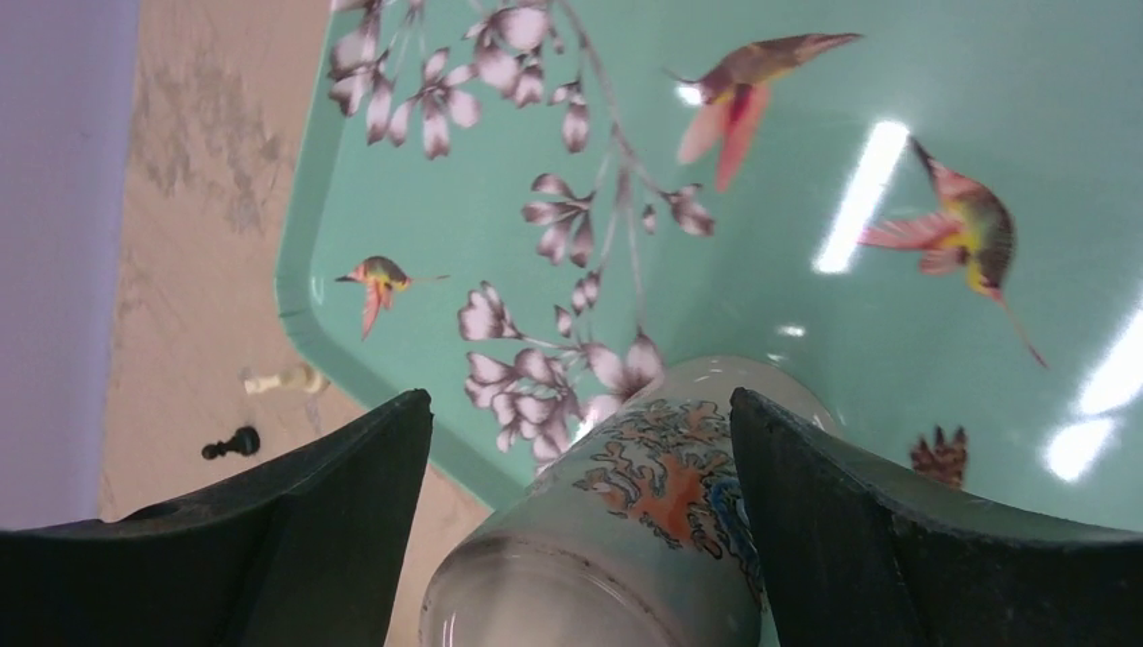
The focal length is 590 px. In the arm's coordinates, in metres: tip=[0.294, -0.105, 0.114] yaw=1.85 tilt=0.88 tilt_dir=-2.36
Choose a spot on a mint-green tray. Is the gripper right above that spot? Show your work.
Mint-green tray: at (998, 81)
Spot straight below the gripper: (618, 417)
Offset right in the image ~ 0.094 m
Offset up in the image ~ 0.101 m
Image right, in the arm's axes = (cos(yaw), sin(yaw)) = (cos(1.85), sin(1.85)) = (-0.276, 0.961)
Image up, in the arm's axes = (-sin(yaw), cos(yaw)) = (-0.961, -0.276)
Move = offset right * image right + offset up * image up = 0.094 * (-0.276, 0.961) + 0.101 * (-0.961, -0.276) = (-0.123, 0.062) m
Target = tip + move = (0.294, -0.105) + (-0.123, 0.062) = (0.171, -0.043) m
Distance to move = sqrt((-0.123)**2 + 0.062**2) = 0.138 m
Lined up (within 0.02 m)? 0.138 >= 0.02, so no
